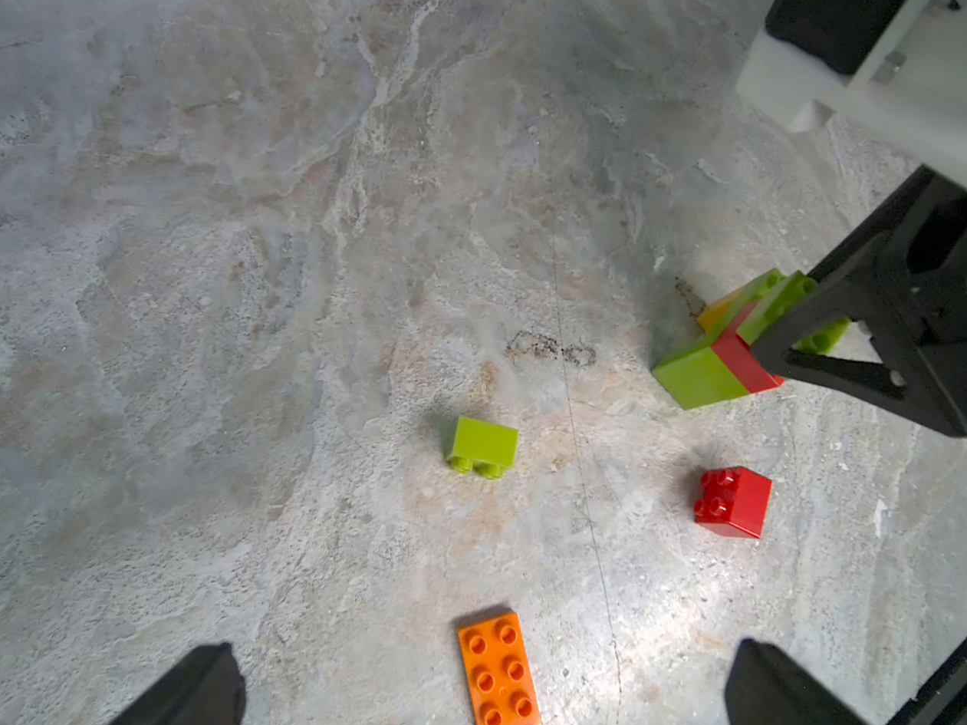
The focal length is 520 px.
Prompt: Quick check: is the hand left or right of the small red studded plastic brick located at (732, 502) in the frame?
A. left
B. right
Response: A

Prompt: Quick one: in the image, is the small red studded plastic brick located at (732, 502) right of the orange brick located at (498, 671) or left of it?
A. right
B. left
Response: A

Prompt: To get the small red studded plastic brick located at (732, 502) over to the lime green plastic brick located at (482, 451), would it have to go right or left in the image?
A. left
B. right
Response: A

